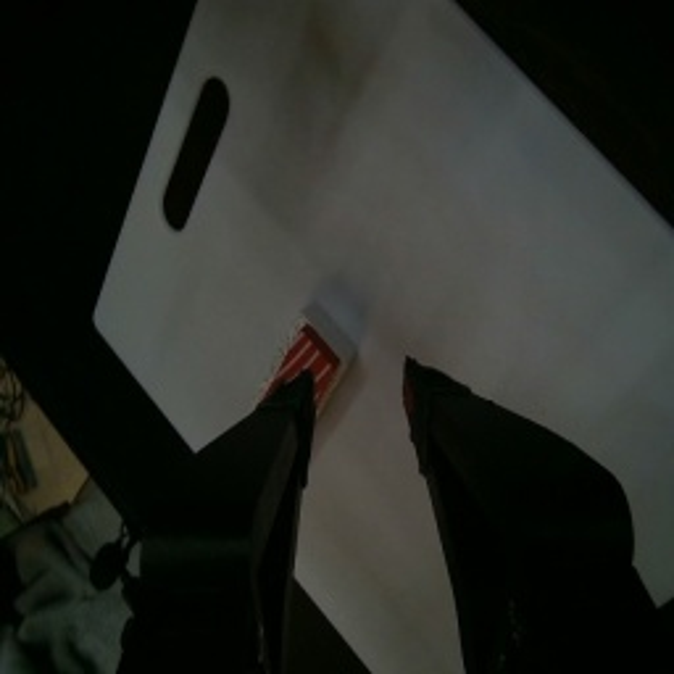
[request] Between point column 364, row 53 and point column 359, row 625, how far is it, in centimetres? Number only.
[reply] 27.5
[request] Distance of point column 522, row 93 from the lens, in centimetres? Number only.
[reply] 19.7
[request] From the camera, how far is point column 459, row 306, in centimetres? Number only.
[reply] 22.5
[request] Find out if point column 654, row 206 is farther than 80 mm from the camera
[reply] yes
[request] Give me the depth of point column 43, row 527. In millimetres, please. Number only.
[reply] 788
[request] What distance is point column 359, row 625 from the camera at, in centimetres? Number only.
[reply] 28.9
